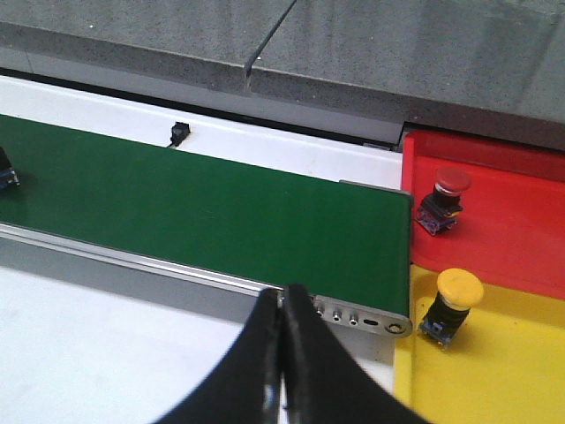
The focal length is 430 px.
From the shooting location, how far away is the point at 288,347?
0.088 metres

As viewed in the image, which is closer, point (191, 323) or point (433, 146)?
point (191, 323)

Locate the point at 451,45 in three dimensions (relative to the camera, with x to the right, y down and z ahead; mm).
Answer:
(268, -243, 684)

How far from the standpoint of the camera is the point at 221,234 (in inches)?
15.78

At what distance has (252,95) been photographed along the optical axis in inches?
24.76

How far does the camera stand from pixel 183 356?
15.30 inches

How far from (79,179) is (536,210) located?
53.4 cm

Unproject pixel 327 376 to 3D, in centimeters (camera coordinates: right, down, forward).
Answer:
(0.8, 2.9, 7.2)

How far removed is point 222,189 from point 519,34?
2.012ft

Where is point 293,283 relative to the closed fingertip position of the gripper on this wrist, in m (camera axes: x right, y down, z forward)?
(0.009, 0.037, 0.250)

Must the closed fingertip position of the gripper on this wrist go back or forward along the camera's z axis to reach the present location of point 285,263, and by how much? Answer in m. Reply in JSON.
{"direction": "forward", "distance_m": 0.264}

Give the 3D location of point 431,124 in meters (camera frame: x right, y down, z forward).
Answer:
(0.200, -0.102, 0.576)

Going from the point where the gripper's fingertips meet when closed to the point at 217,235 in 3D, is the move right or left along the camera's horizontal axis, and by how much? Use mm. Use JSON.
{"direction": "left", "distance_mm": 60}

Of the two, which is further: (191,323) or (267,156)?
(267,156)

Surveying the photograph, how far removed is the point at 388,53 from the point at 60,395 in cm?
58.4

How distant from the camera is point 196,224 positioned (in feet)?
1.339

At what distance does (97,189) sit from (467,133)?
0.468 meters

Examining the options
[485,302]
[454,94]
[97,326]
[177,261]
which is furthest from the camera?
[454,94]

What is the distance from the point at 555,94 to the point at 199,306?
1.741ft

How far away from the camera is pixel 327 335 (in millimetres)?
87

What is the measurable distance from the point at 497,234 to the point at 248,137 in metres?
0.348

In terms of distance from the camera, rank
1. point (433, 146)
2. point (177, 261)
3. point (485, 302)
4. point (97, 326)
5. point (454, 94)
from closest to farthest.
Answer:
point (177, 261), point (97, 326), point (485, 302), point (454, 94), point (433, 146)

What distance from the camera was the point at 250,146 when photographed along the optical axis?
2.020ft

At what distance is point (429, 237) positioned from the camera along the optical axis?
503 mm

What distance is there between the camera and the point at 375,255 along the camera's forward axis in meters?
0.392

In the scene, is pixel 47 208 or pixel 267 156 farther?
pixel 267 156

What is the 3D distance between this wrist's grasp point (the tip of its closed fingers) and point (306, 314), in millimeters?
23
